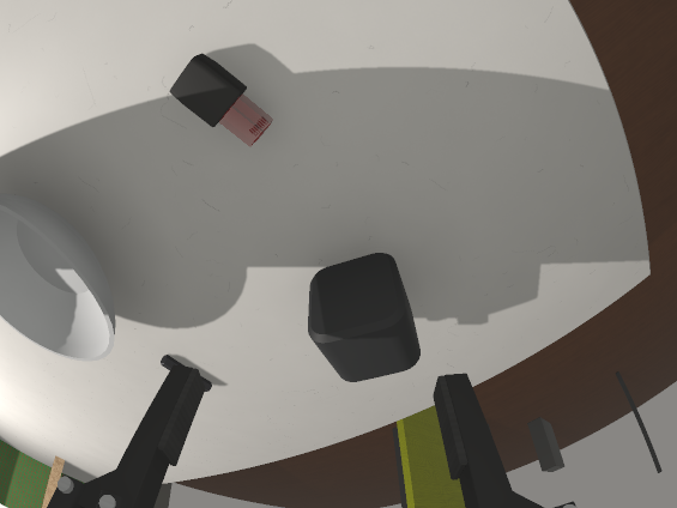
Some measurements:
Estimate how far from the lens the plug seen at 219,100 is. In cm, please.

about 10.0 centimeters

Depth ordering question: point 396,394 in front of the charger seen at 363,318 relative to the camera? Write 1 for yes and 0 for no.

0

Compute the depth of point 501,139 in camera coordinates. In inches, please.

about 4.8 inches

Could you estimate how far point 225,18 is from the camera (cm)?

about 9.2 centimeters

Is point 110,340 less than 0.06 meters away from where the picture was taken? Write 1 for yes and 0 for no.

0

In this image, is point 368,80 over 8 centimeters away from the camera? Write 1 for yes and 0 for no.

1

